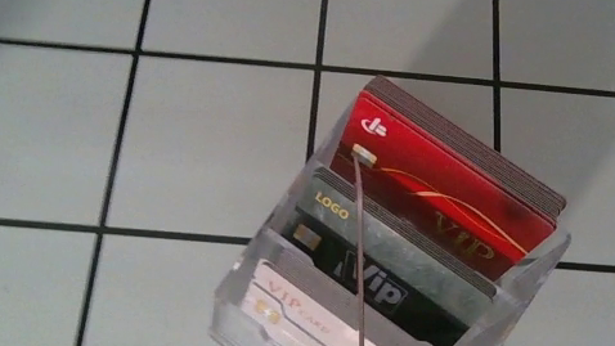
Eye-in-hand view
Can you estimate how far the red credit card at (417, 175) is from the dark VIP card at (389, 293)? Tell me briefly.
=> ~50 millimetres
Can u tell how long the red credit card at (417, 175) is
Tell me briefly.
=> 85 millimetres, roughly.
how far away is the dark VIP card at (389, 293) from the camera in this shot
Tell me briefly.
=> 208 millimetres, roughly.
How far is the red credit card at (417, 175) from where the picture was taken? Tell me briefly.
=> Around 197 millimetres.
